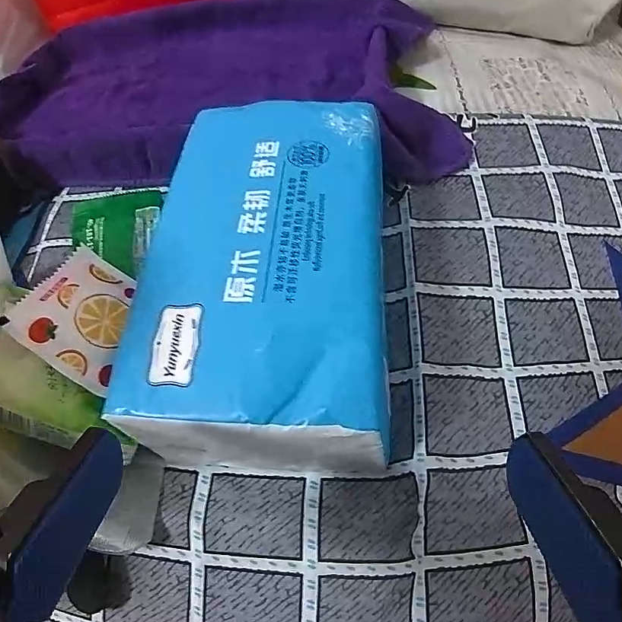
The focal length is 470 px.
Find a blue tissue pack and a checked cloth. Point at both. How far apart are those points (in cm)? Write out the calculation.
Blue tissue pack: pixel (266, 270), depth ≈ 15.2 cm
Checked cloth: pixel (457, 544), depth ≈ 14.2 cm
Difference in the image plane ≈ 11.5 cm
Depth difference = 15.2 − 14.2 = 1.0 cm
Distance = √(difference in the image plane² + depth difference²) = √(11.5² + 1.0²) = 11.5 cm
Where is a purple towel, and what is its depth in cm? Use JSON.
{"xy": [190, 72], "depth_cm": 33.4}
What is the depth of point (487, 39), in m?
0.338
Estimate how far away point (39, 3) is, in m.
0.363
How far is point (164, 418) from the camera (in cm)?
13.1
